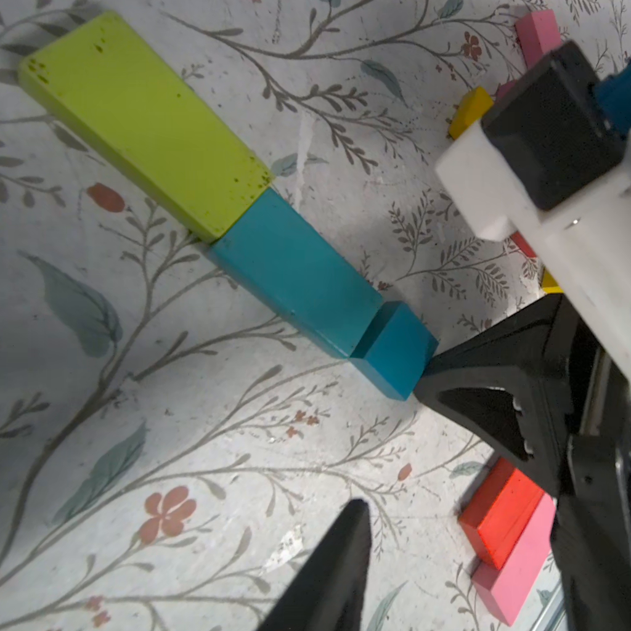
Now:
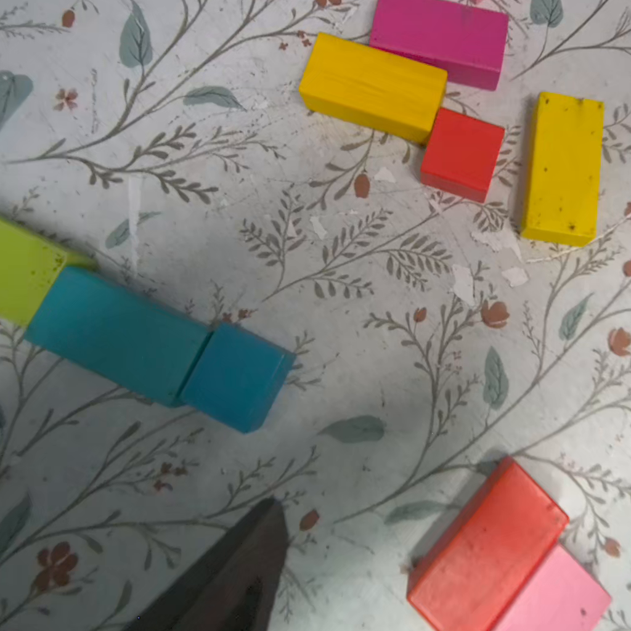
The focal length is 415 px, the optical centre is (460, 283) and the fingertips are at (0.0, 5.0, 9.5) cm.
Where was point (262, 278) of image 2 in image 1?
[399, 260]
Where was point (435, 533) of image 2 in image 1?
[475, 485]
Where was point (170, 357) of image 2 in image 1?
[356, 315]
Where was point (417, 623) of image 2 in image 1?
[458, 551]
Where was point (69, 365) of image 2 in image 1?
[217, 287]
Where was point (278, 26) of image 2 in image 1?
[437, 49]
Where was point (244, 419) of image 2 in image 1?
[404, 387]
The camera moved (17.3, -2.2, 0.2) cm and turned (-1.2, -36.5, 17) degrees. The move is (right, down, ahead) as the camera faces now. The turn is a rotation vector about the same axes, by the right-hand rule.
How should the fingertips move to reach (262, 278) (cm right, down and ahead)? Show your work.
Same point in image 1: (399, 260)
Lens distortion: small
Corrected for the turn = (399, 260) rotated by (1.2, 36.5, -17) degrees = (671, 226)
Parallax in x = 671 − 262 = 409 px
Pixels from centre = 671 − 460 = 211 px
Depth = (focal length × move right − pixels from centre × move ahead) ÷ parallax = (415 × 17.3 − 211 × 0.2) ÷ 409 = (7179.5 − 42.2) ÷ 409 = 7137.3 ÷ 409 = 17.5 cm
Right of the camera = (x − centre x) × depth ÷ focal length = (262 − 460) × 17.5 ÷ 415 = -8.3 cm
Down from the camera = (y − centre y) × depth ÷ focal length = (278 − 283) × 17.5 ÷ 415 = -0.2 cm
Offset = (right, down, depth) − fingertips = (-8.3, -0.2, 17.5) − (0.0, 5.0, 9.5) = (-8.3, -5.2, 8.0) cm
Between the fingers? no
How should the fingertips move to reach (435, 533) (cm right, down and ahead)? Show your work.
Same point in image 1: (475, 485)
Lens distortion: small
Corrected for the turn = (475, 485) rotated by (1.2, 36.5, -17) degrees = (874, 475)
Parallax in x = 874 − 435 = 439 px
Pixels from centre = 874 − 460 = 414 px
Depth = (focal length × move right − pixels from centre × move ahead) ÷ parallax = (415 × 17.3 − 414 × 0.2) ÷ 439 = (7179.5 − 82.8) ÷ 439 = 7096.7 ÷ 439 = 16.2 cm
Right of the camera ≈ -1.0 cm
Down from the camera ≈ 9.2 cm
Offset = (right, down, depth) − fingertips = (-1.0, 9.2, 16.2) − (0.0, 5.0, 9.5) = (-1.0, 4.2, 6.7) cm
Between the fingers? no
